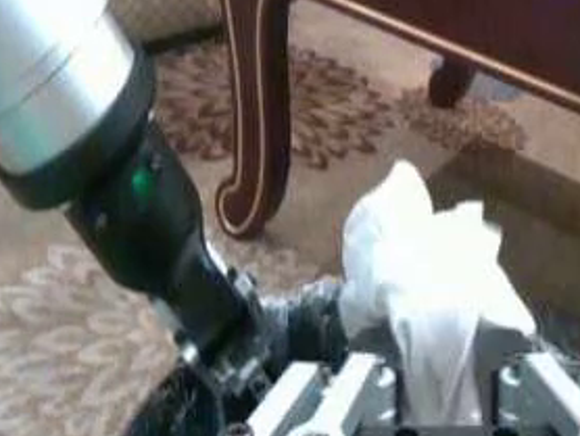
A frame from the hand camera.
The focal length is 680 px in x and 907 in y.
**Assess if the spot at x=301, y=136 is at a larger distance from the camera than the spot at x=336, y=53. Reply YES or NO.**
NO

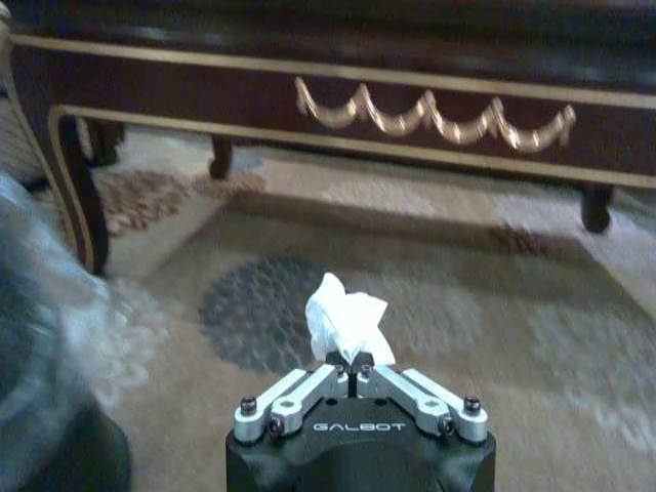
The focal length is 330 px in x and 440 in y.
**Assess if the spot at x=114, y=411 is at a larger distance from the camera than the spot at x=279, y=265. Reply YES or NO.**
NO

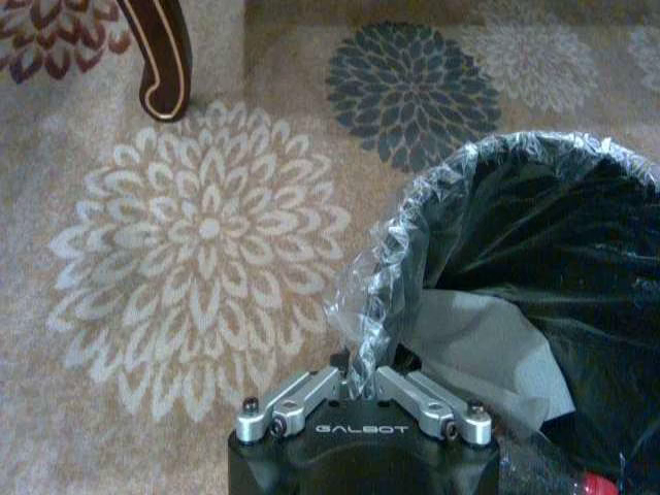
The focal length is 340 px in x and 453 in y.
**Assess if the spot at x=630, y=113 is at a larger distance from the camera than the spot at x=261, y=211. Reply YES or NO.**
YES

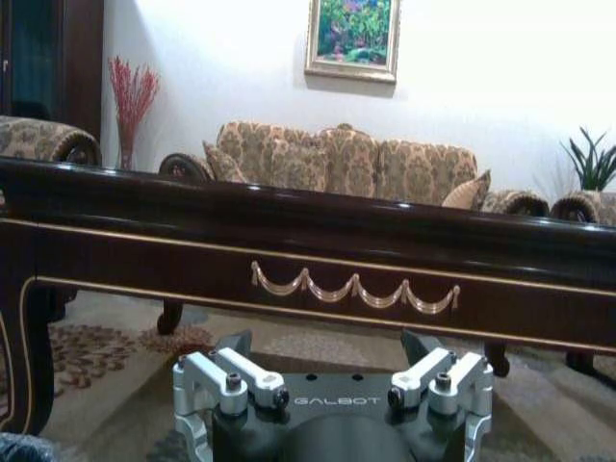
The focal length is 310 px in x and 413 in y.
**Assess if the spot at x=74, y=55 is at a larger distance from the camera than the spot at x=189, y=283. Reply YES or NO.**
YES

